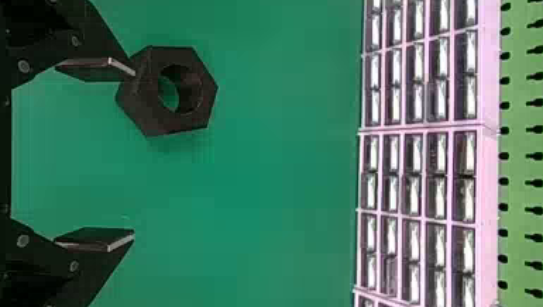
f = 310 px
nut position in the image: (x=147, y=102)
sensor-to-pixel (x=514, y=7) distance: 60 cm.
